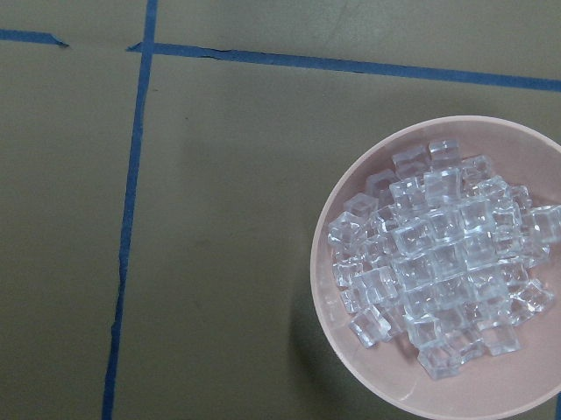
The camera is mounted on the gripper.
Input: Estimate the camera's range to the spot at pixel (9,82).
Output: 37.2 cm
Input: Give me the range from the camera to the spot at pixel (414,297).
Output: 30.8 cm
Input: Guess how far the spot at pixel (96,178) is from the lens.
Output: 37.1 cm
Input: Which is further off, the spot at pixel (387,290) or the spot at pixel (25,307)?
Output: the spot at pixel (25,307)
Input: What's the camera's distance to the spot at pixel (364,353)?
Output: 30.4 cm
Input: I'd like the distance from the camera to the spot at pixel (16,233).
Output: 37.4 cm
